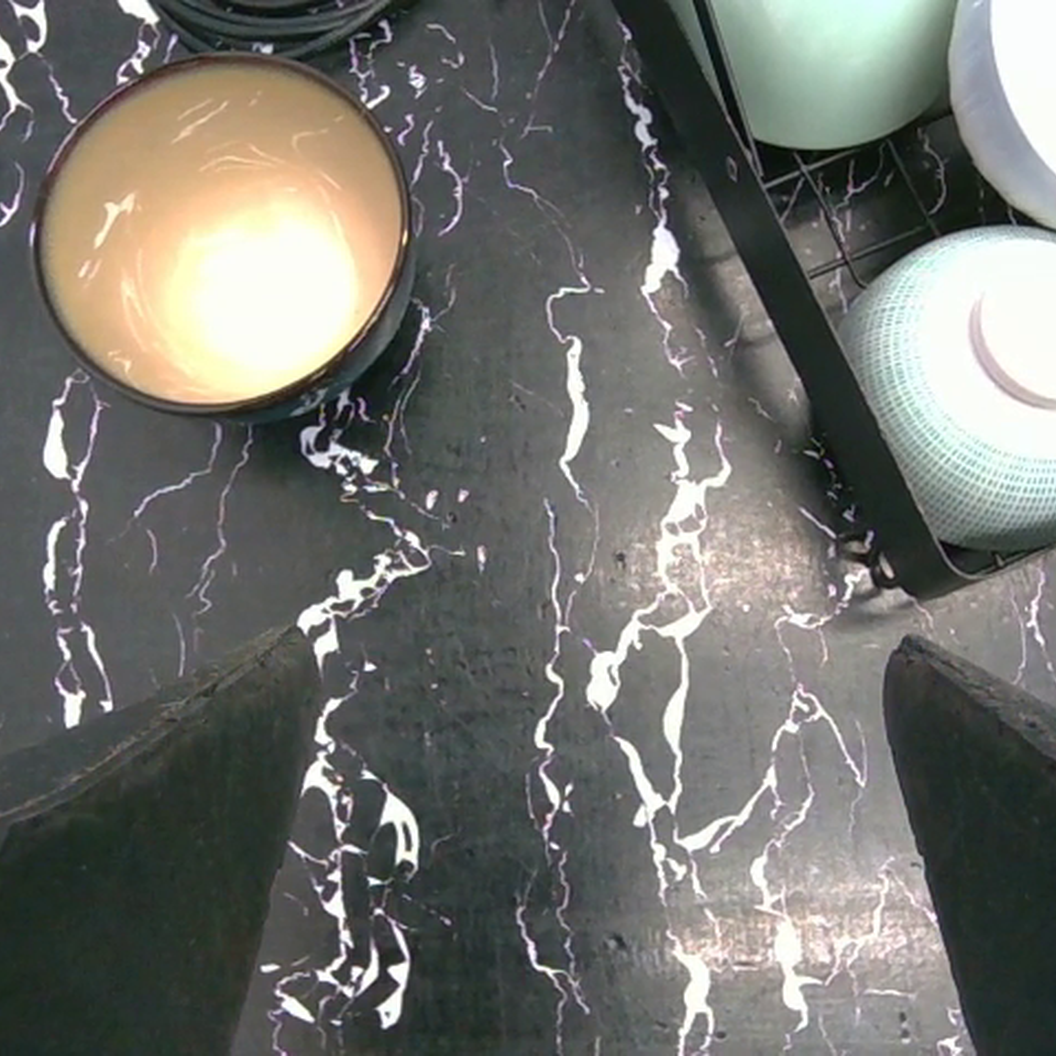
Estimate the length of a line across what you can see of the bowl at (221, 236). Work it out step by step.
True size: about 12.2 cm
Opposite edges: (31, 237), (410, 237)
Apparent size = 410 - 31 = 379 px
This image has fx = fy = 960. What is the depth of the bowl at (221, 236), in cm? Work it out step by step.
Depth = focal length * true size / apparent size = 960 * 12.2 / 379 = 30.9 cm
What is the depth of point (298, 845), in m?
0.335
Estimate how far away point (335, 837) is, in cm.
33.6
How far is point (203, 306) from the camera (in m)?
0.299
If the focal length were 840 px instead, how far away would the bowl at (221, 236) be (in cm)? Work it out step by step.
Depth = focal length * true size / apparent size = 840 * 12.2 / 379 = 27.0 cm
